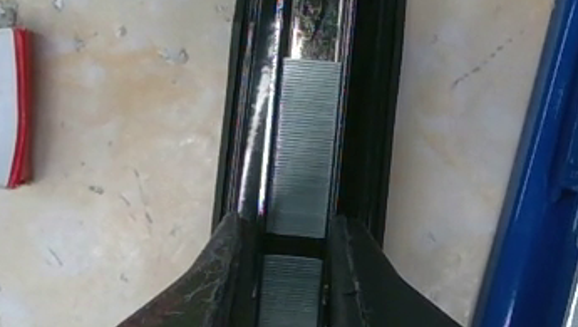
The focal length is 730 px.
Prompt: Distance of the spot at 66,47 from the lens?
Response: Roughly 17.7 cm.

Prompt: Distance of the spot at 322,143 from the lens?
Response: Roughly 13.6 cm.

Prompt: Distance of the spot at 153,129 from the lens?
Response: Roughly 17.7 cm.

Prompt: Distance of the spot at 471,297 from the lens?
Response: Roughly 17.4 cm.

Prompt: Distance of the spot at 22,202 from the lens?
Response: Roughly 18.1 cm.

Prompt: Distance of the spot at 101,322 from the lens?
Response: Roughly 18.2 cm.

